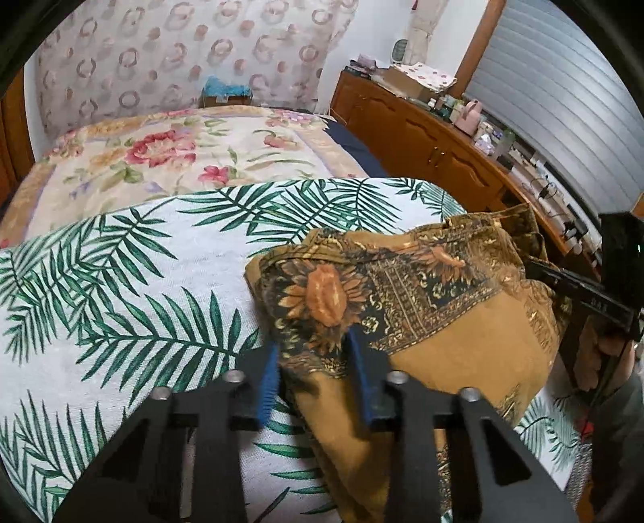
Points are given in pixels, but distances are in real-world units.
> Let me check the distance from the spot at pixel (358,391) to the spot at pixel (488,140). A rough figure will do. Tell me briefly.
Roughly 149 centimetres.
> Is the spot at pixel (197,97) less than 200 centimetres away from where the picture was taken? (Y/N)
Y.
> Is the distance from the camera to the spot at pixel (488,140) smaller than the distance from the camera to the spot at pixel (395,404)? (Y/N)
N.
> Which is nearer in depth, the spot at pixel (138,386) or the spot at pixel (282,152)? Answer in a sentence.
The nearer one is the spot at pixel (138,386).
> Distance between the spot at pixel (395,404) and the spot at pixel (282,152) please
A rough figure will do. Answer in a sentence.
That's roughly 77 centimetres.
> I need to know if the spot at pixel (358,391) is closer than 5 centimetres to the camera. (Y/N)
N.
